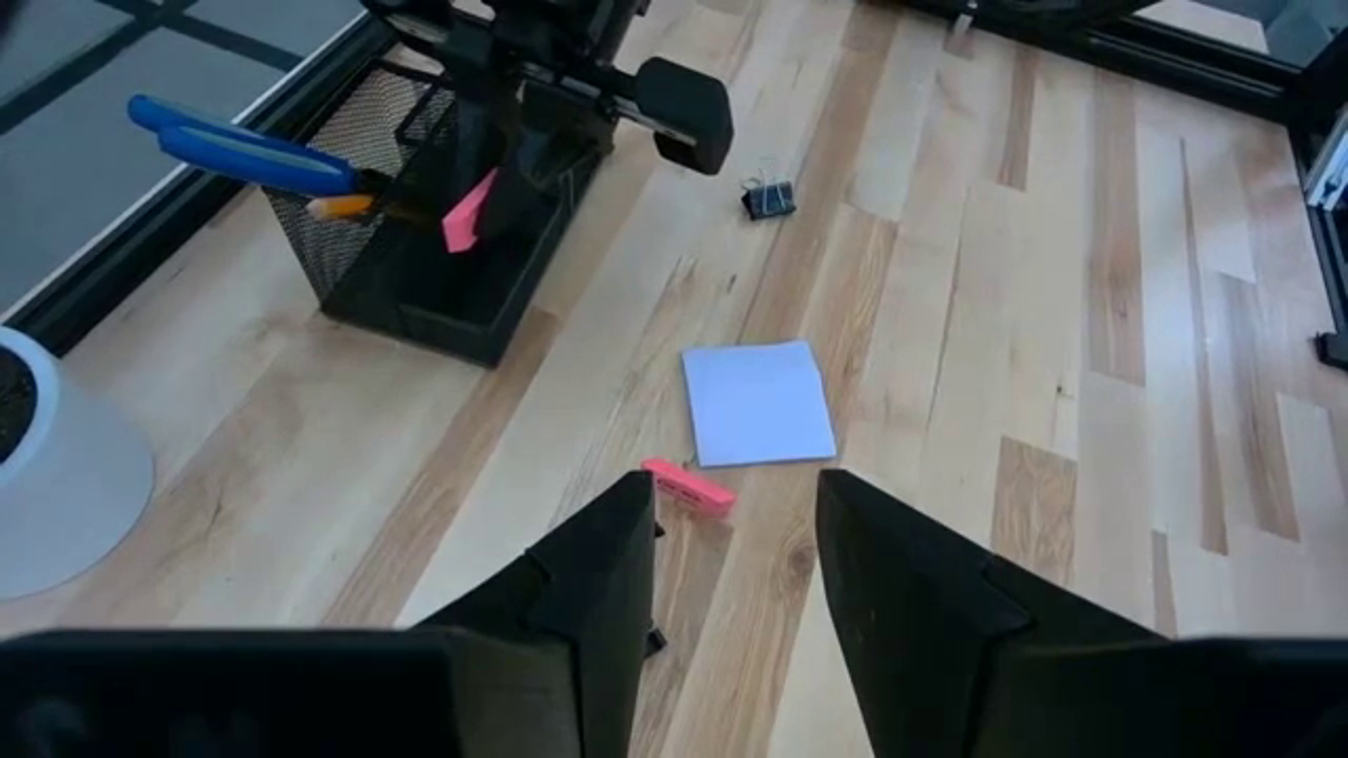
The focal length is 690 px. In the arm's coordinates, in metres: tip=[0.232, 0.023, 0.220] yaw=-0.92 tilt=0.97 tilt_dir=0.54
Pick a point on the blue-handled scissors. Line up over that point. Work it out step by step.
Blue-handled scissors: at (203, 140)
Going straight down, the gripper lands at: (620, 730)
Error right in the picture ≈ -0.174 m
Error up in the picture ≈ 0.169 m
Picture right, in the arm's axes = (cos(yaw), sin(yaw)) = (cos(-0.92), sin(-0.92)) = (0.606, -0.796)
Picture up, in the arm's axes = (-sin(yaw), cos(yaw)) = (0.796, 0.606)
Move = error right * picture right + error up * picture up = -0.174 * (0.606, -0.796) + 0.169 * (0.796, 0.606) = (0.029, 0.241) m
Goal = tip + move = (0.232, 0.023) + (0.029, 0.241) = (0.261, 0.264) m
Distance to move = sqrt(0.029^2 + 0.241^2) = 0.243 m
Lined up to begin with (within 0.02 m)? 0.243 >= 0.02, so no
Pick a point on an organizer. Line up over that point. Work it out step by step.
Organizer: at (401, 102)
Going straight down, the gripper lands at: (620, 730)
Error right in the picture ≈ -0.147 m
Error up in the picture ≈ 0.305 m
Picture right, in the arm's axes = (cos(yaw), sin(yaw)) = (cos(-0.92), sin(-0.92)) = (0.606, -0.796)
Picture up, in the arm's axes = (-sin(yaw), cos(yaw)) = (0.796, 0.606)
Move = error right * picture right + error up * picture up = -0.147 * (0.606, -0.796) + 0.305 * (0.796, 0.606) = (0.154, 0.302) m
Goal = tip + move = (0.232, 0.023) + (0.154, 0.302) = (0.386, 0.325) m
Distance to move = sqrt(0.154^2 + 0.302^2) = 0.339 m
Lined up to begin with (within 0.02 m)? 0.339 >= 0.02, so no
